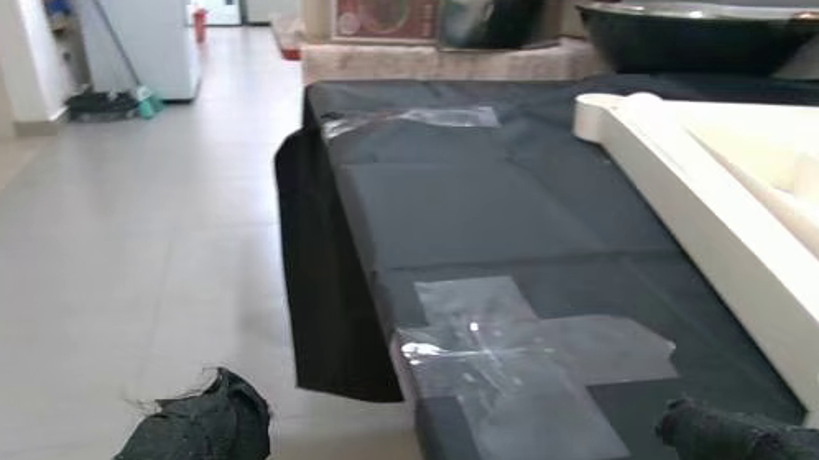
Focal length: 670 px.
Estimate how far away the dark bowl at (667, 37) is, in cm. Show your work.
True size ~ 29.4 cm
Edge pixels: (590, 35), (805, 42)
Size in the image = sqrt((805 - 590)**2 + (42 - 35)**2) = 215 px
Distance from the camera = focal length * true size / size in the image = 670 * 29.4 / 215 = 91.6 cm
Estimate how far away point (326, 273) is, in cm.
97.1
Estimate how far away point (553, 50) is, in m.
1.203
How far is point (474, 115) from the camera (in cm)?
68.9
